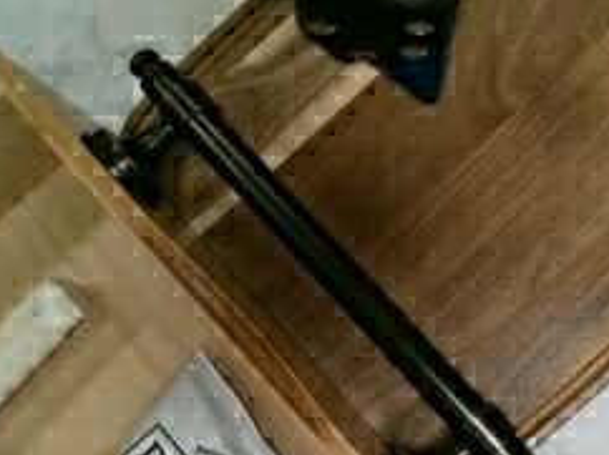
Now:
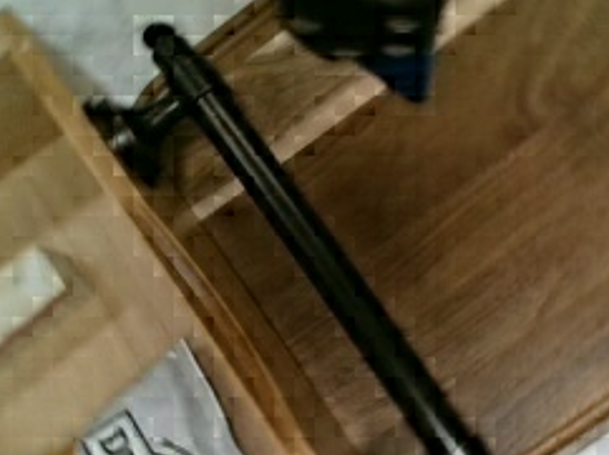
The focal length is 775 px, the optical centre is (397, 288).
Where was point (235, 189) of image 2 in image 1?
[230, 201]
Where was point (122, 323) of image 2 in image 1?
[139, 342]
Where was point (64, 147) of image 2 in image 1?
[64, 183]
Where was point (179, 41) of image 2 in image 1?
[165, 66]
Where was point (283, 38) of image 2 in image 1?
[258, 53]
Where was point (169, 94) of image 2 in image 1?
[162, 119]
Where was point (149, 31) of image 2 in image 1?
[135, 60]
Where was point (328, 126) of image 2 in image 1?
[312, 131]
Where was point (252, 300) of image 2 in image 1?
[261, 305]
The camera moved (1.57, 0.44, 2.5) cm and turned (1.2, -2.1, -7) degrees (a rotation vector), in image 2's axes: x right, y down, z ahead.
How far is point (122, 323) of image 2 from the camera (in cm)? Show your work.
Same point in image 1: (139, 342)
Lens distortion: small
Without the rotation = (139, 342) rotated by (-1.2, 2.1, 7) degrees = (164, 328)
Parallax in x = 164 − 122 = 42 px
Pixels from centre = 164 − 397 = -233 px
Depth = (focal length × move right − pixels from centre × move ahead) / parallax = (775 × 1.57 − (-233) × 2.5) / 42 = (1216.75 − (-582.5)) / 42 = 1799.25 / 42 = 42.8 cm
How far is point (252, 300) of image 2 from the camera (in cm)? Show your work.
Same point in image 1: (261, 305)
Lens distortion: small
Without the rotation = (261, 305) rotated by (-1.2, 2.1, 7) degrees = (288, 306)
Parallax in x = 288 − 252 = 36 px
Pixels from centre = 288 − 397 = -109 px
Depth = (focal length × move right − pixels from centre × move ahead) / parallax = (775 × 1.57 − (-109) × 2.5) / 36 = (1216.75 − (-272.5)) / 36 = 1489.25 / 36 = 41.4 cm
